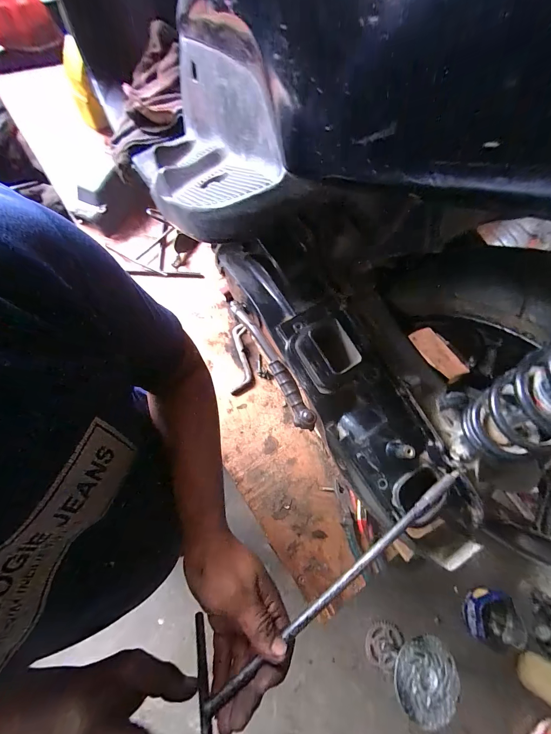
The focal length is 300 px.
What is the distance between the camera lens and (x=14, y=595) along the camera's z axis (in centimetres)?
19.8

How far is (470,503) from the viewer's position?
32.2 centimetres

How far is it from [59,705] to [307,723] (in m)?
1.240

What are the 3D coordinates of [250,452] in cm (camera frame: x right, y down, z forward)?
(-5.0, 17.1, 60.6)

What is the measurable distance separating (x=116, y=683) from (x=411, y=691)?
3.471 feet

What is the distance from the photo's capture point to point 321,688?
1.063m

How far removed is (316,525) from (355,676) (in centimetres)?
96.1

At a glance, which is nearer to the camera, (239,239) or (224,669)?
(239,239)

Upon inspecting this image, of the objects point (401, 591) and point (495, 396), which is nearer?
point (495, 396)

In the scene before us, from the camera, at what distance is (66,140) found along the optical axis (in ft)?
2.809

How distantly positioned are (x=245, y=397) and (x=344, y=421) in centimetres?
33.4

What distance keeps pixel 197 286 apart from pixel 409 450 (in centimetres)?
59.6

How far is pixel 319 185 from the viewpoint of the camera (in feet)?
0.653

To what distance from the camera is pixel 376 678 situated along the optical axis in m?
1.060

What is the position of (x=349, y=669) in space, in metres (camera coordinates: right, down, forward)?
(0.267, 1.089, 1.085)

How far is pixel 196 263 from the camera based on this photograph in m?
0.748

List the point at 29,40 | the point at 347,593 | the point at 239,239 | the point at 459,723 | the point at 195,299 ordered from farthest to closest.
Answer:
the point at 459,723 > the point at 29,40 > the point at 195,299 > the point at 347,593 > the point at 239,239

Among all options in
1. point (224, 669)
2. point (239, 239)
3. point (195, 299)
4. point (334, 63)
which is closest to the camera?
point (334, 63)

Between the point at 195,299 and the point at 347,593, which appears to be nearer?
the point at 347,593

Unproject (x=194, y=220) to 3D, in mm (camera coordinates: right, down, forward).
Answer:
(-66, -118, 244)

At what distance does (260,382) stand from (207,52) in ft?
1.658

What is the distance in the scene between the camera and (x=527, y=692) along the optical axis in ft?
3.567

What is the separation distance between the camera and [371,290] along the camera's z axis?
33.4cm
